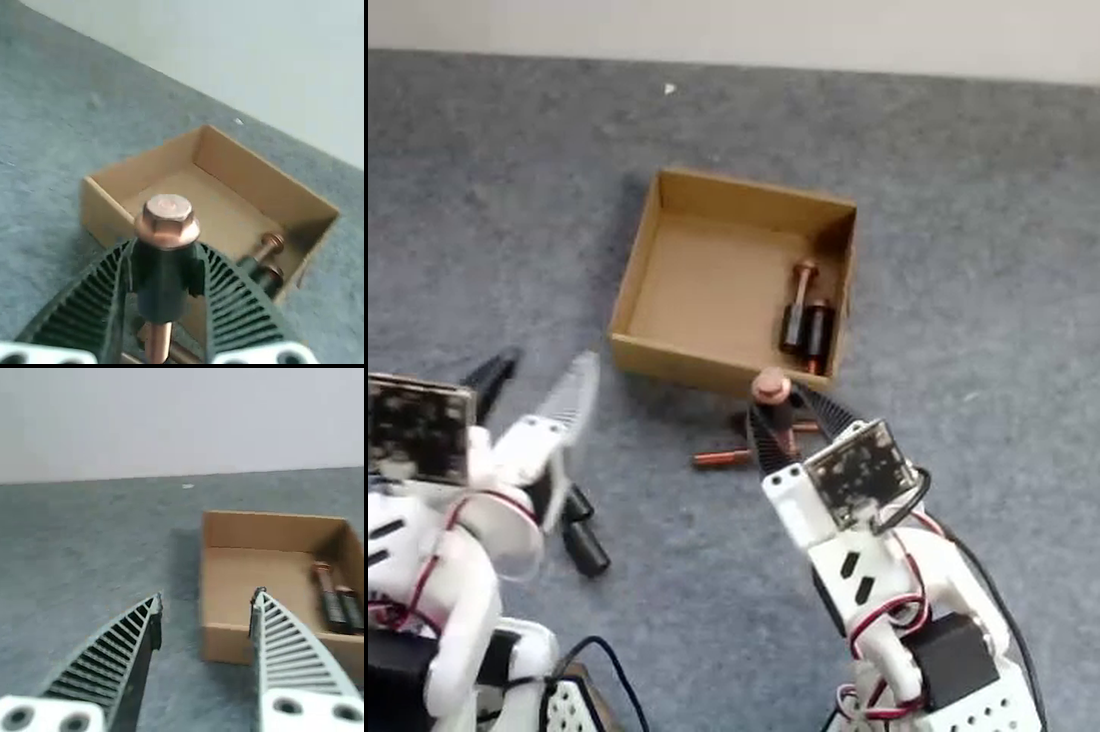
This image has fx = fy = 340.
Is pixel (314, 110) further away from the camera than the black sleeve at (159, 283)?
yes
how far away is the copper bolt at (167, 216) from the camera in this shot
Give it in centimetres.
Maybe 10.3 centimeters.
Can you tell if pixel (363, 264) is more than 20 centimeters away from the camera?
yes
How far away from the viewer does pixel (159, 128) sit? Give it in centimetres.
I'd say 41.5 centimeters.
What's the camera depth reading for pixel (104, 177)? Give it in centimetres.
Roughly 26.3 centimeters.
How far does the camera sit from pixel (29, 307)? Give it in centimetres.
Maybe 22.1 centimeters.
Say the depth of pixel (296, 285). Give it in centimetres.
It's 27.8 centimeters away.
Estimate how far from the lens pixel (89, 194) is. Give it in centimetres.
24.8 centimeters, roughly.
